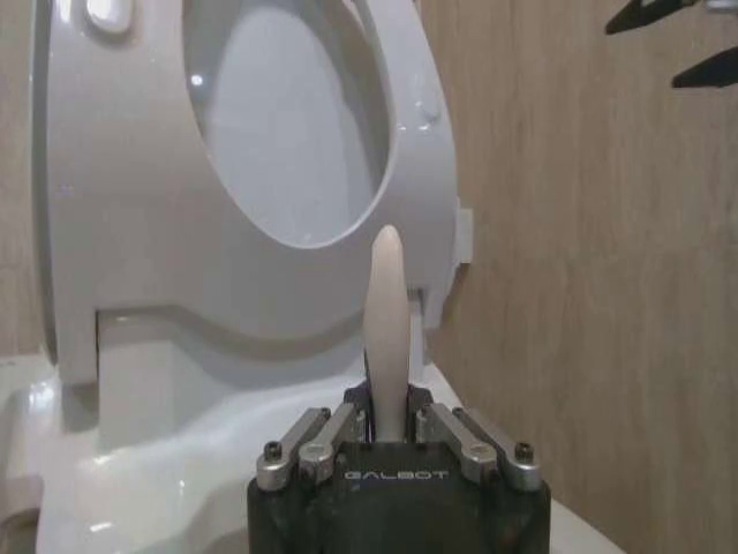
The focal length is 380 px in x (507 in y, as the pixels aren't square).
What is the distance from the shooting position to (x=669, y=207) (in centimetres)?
50.6

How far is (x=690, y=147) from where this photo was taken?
0.487 m

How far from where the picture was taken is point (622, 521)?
1.824ft

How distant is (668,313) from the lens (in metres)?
0.507

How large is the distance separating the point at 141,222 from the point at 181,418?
0.117 meters

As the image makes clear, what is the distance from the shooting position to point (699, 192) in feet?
1.570

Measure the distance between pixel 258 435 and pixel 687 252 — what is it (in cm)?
55.9

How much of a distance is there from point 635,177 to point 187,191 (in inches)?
23.24

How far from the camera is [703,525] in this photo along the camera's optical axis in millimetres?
477

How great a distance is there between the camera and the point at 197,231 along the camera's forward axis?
27.9 cm

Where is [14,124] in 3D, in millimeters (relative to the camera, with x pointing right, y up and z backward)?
(-443, 147, -460)

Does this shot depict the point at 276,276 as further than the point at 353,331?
No

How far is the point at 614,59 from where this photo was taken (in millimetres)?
565

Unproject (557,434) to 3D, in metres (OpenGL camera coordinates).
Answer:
(0.322, -0.197, -0.643)

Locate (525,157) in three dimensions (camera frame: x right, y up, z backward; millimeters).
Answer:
(287, 176, -696)

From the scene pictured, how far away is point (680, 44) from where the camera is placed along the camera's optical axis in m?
0.496

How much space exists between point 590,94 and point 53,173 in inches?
26.90

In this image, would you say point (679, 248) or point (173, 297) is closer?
point (173, 297)

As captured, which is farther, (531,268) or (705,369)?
(531,268)

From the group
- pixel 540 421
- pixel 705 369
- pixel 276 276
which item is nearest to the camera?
pixel 276 276

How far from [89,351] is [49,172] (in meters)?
0.091

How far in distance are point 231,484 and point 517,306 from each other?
0.583m

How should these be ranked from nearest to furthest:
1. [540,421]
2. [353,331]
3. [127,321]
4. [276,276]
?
[127,321]
[276,276]
[353,331]
[540,421]
